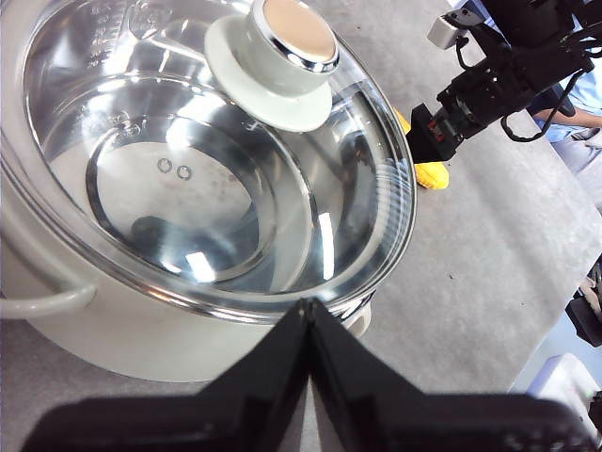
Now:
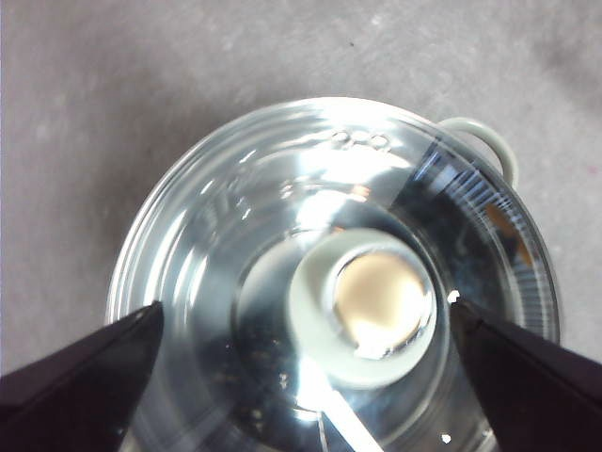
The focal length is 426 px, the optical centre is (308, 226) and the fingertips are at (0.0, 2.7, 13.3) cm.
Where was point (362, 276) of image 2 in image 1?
[285, 12]
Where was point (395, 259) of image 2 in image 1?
[306, 11]
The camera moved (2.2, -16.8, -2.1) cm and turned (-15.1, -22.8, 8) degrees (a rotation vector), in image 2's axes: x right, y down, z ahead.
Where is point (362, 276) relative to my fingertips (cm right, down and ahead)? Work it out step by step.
In image 1: (285, 12)
Lens distortion: small
Without the rotation = (285, 12) rotated by (15.1, 22.8, -8) degrees = (426, -178)
Parallax in y = -178 - 276 = -454 px
Pixels from centre = -178 - 226 = -404 px
Depth = (focal length * move down - pixels from centre * move ahead) / parallax = (426 * (-16.8) - (-404) * (-2.1)) / (-454) = (-7156.8 - 848.4) / (-454) = -8005.2 / (-454) = 17.6 cm
Right of the camera = (x - centre x) * depth / focal length = (362 - 308) * 17.6 / 426 = 2.2 cm
Down from the camera = (y - centre y) * depth / focal length = (276 - 226) * 17.6 / 426 = 2.1 cm
Offset = (right, down, depth) - fingertips = (2.2, 2.1, 17.6) - (0.0, 2.7, 13.3) = (2.2, -0.6, 4.3) cm
If I closed now, would that point be between the fingertips? no
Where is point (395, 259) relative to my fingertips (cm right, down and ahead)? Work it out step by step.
In image 1: (306, 11)
Lens distortion: small
Without the rotation = (306, 11) rotated by (15.1, 22.8, -8) degrees = (454, -192)
Parallax in y = -192 - 259 = -451 px
Pixels from centre = -192 - 226 = -418 px
Depth = (focal length * move down - pixels from centre * move ahead) / parallax = (426 * (-16.8) - (-418) * (-2.1)) / (-451) = (-7156.8 - 877.8) / (-451) = -8034.6 / (-451) = 17.8 cm
Right of the camera = (x - centre x) * depth / focal length = (395 - 308) * 17.8 / 426 = 3.6 cm
Down from the camera = (y - centre y) * depth / focal length = (259 - 226) * 17.8 / 426 = 1.4 cm
Offset = (right, down, depth) - fingertips = (3.6, 1.4, 17.8) - (0.0, 2.7, 13.3) = (3.6, -1.3, 4.5) cm
If I closed now, would that point be between the fingertips? no
